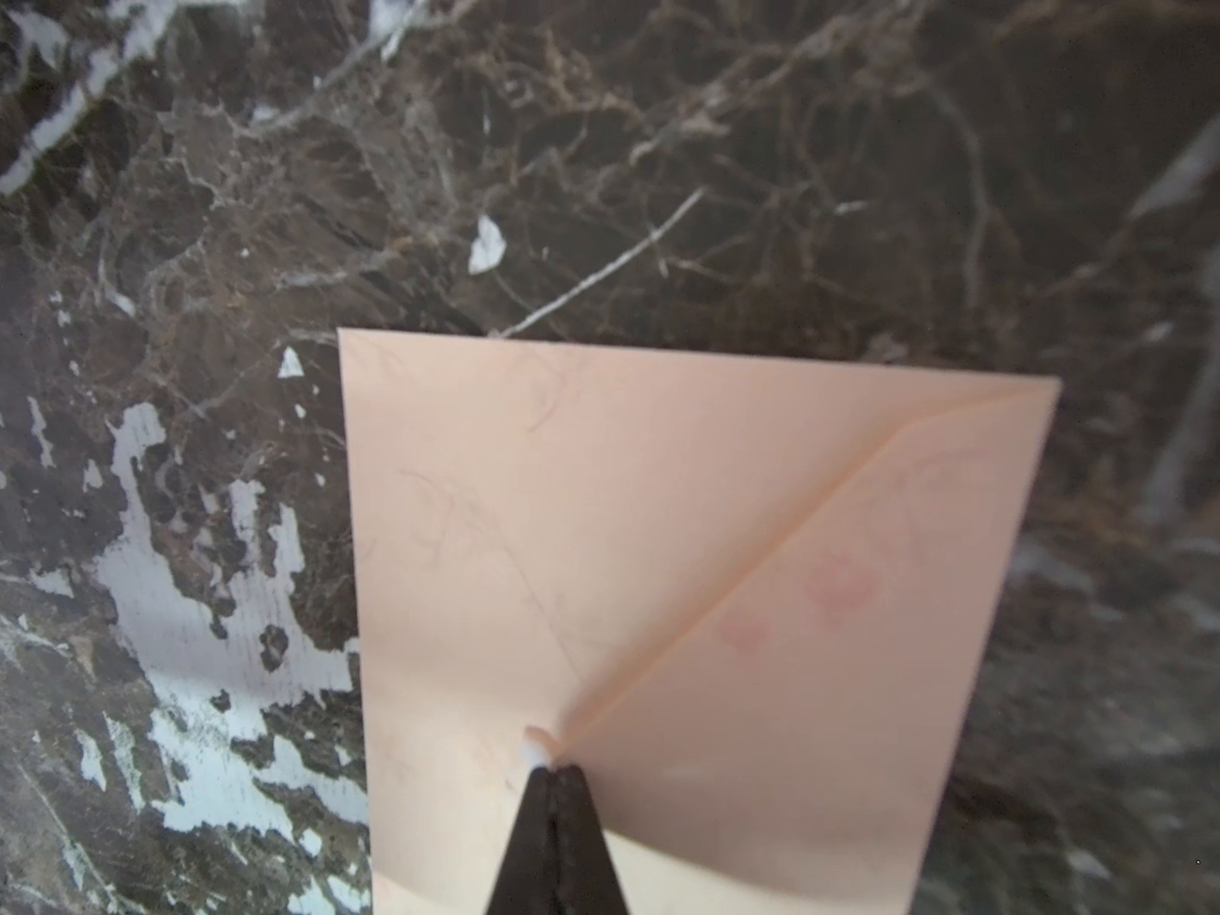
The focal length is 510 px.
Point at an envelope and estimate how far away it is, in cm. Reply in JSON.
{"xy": [680, 554], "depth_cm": 8.5}
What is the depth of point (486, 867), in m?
0.119
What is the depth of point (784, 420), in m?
0.076
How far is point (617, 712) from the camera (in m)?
0.095
